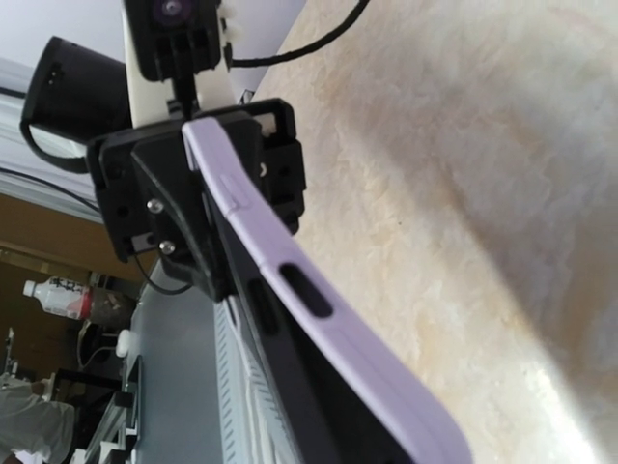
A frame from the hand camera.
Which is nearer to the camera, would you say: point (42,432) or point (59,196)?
point (59,196)

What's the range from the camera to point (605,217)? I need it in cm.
around 18.2 cm

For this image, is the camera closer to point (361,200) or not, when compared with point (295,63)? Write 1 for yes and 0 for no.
1

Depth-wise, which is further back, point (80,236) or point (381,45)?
point (80,236)

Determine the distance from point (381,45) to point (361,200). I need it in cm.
around 14.0 cm

